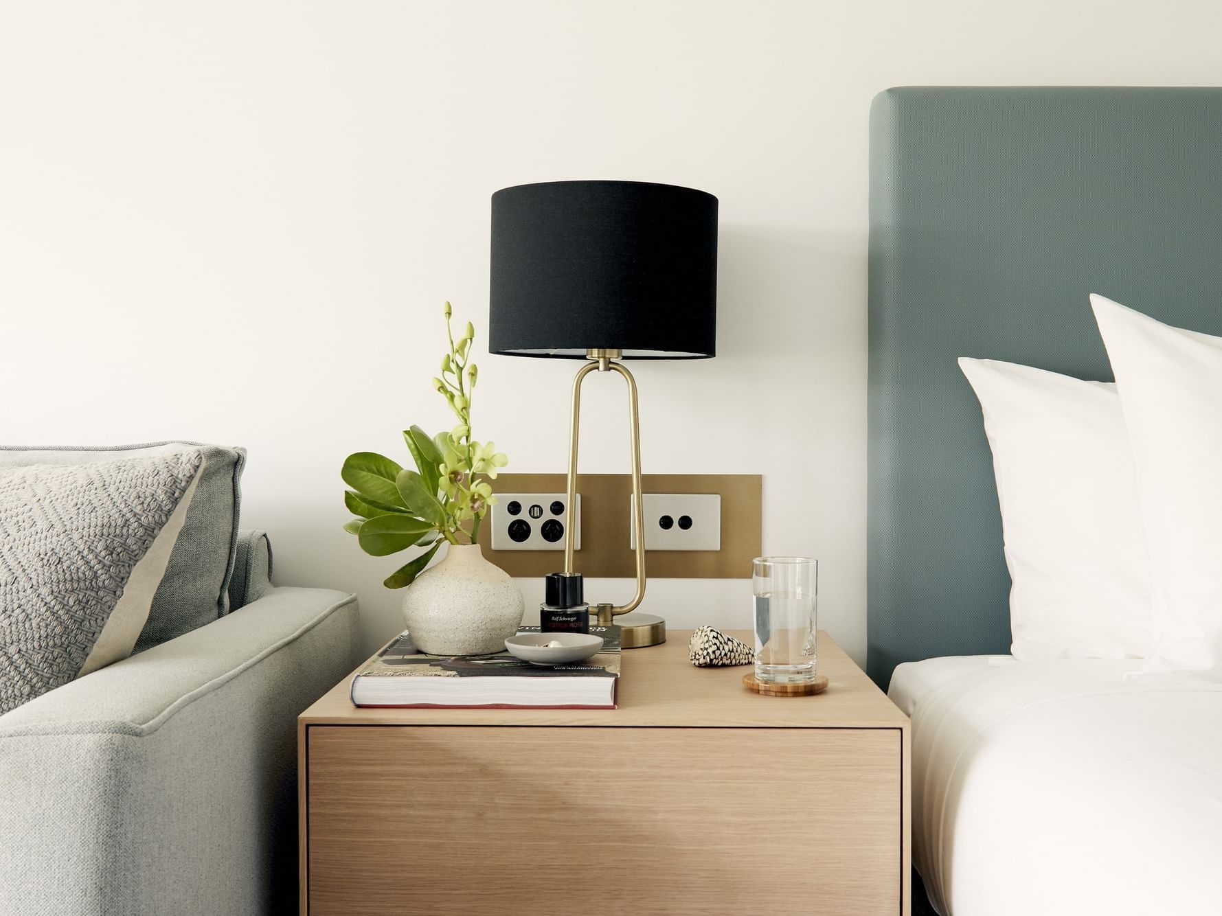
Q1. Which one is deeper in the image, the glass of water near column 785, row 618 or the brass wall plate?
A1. the brass wall plate

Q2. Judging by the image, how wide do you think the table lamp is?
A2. 0.26 metres

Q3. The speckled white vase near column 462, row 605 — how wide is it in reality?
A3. 0.14 metres

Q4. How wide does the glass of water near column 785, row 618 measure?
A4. 0.06 metres

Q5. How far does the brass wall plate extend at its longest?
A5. 0.38 metres

